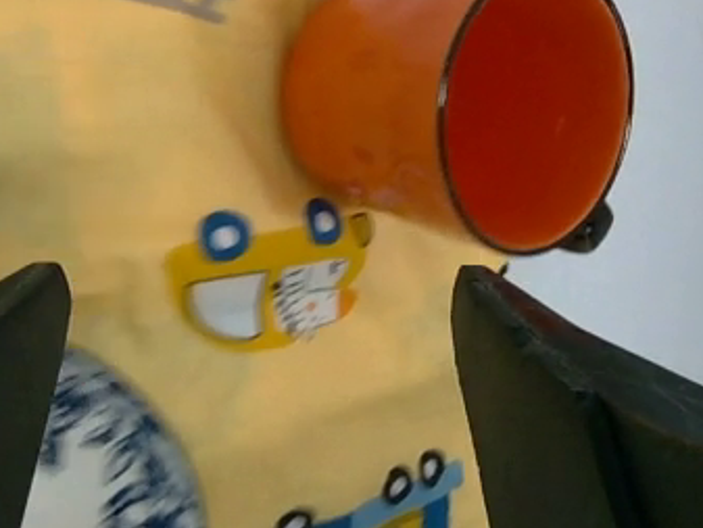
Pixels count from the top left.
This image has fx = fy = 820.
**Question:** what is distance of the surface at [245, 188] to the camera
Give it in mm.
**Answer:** Close to 278 millimeters.

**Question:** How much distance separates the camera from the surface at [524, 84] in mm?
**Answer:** Somewhere near 286 millimeters.

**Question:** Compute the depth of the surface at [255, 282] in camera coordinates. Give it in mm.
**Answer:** Close to 289 millimeters.

